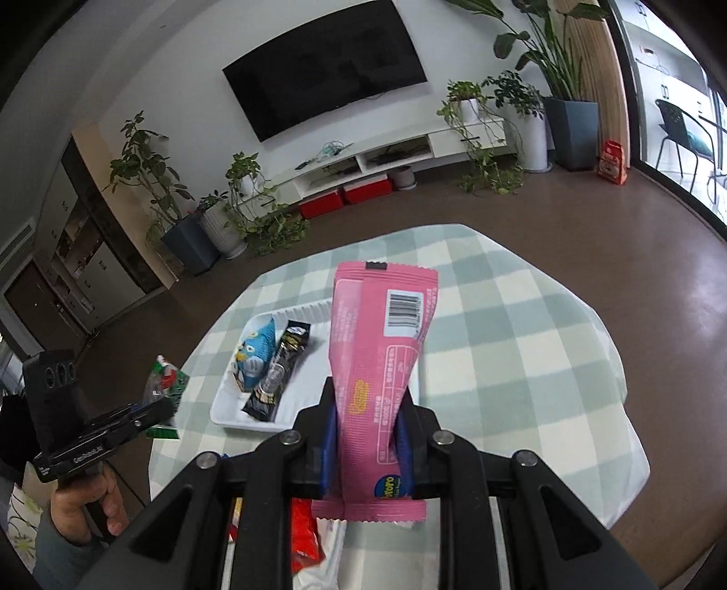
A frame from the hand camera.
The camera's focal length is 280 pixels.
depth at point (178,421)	0.36 meters.
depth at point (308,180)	1.96 meters.
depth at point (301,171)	1.80 meters.
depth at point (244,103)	1.51 meters.
